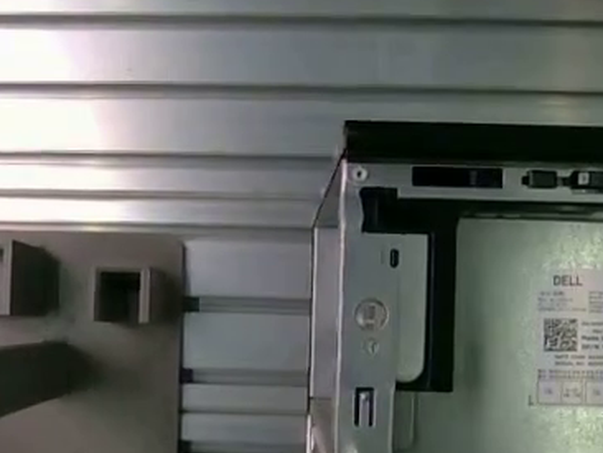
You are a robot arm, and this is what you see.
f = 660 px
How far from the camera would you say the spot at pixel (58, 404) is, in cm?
34.0 centimeters
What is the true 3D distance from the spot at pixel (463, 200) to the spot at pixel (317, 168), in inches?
7.0 inches
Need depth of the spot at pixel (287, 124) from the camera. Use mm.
374 millimeters
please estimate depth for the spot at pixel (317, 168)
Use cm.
37.1 centimeters
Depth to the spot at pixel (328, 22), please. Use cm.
38.2 centimeters
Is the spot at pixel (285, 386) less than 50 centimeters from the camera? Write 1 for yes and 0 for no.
1
